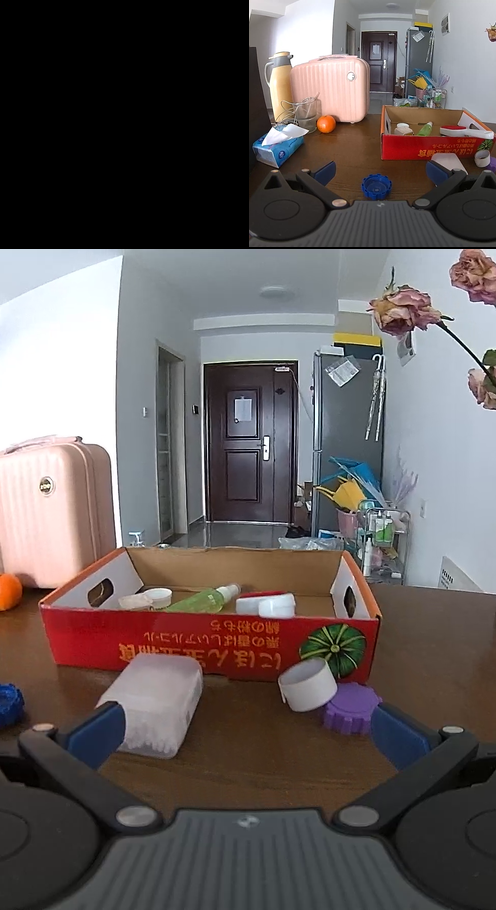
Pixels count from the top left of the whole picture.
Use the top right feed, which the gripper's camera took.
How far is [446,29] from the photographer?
5.298ft

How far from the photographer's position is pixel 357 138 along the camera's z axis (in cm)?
43.1

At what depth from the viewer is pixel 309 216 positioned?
0.045 meters

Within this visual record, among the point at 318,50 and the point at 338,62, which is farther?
the point at 318,50

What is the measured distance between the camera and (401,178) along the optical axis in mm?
275

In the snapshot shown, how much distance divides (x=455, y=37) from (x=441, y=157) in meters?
1.951

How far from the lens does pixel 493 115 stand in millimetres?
808

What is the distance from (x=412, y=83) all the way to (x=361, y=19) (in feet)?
9.816

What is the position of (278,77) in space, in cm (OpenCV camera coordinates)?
(-39.9, -19.4, 48.4)

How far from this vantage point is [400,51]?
4.161 m

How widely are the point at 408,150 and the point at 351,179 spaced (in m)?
0.142

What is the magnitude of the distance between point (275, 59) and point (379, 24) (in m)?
4.518

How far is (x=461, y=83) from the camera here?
1.399 m

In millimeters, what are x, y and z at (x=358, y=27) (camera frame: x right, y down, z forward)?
(-488, -3100, 3847)

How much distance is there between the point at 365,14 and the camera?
139.97 inches

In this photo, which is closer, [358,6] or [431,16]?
[431,16]

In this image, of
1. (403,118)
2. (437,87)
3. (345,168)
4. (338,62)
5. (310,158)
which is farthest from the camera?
(437,87)
